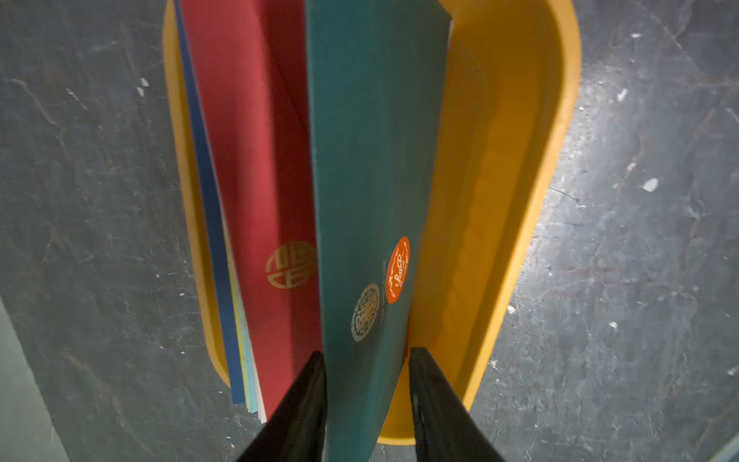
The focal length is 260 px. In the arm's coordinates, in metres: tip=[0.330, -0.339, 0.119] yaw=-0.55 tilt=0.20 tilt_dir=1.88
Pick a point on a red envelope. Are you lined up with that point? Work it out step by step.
Red envelope: pixel (247, 160)
Where the gripper would land: (369, 365)
Error right in the image ≈ -0.046 m
Error up in the image ≈ 0.068 m
Image right, in the arm's axes = (cos(yaw), sin(yaw)) = (cos(-0.55), sin(-0.55)) = (0.853, -0.523)
Image up, in the arm's axes = (-sin(yaw), cos(yaw)) = (0.523, 0.853)
Move = error right × image right + error up × image up = -0.046 × (0.853, -0.523) + 0.068 × (0.523, 0.853) = (-0.004, 0.082) m
New position = tip + move = (0.330, -0.339) + (-0.004, 0.082) = (0.326, -0.257) m
Length of the move = √((-0.004)² + 0.082²) = 0.082 m
Lined up (within 0.02 m)? 0.082 ≥ 0.02, so no
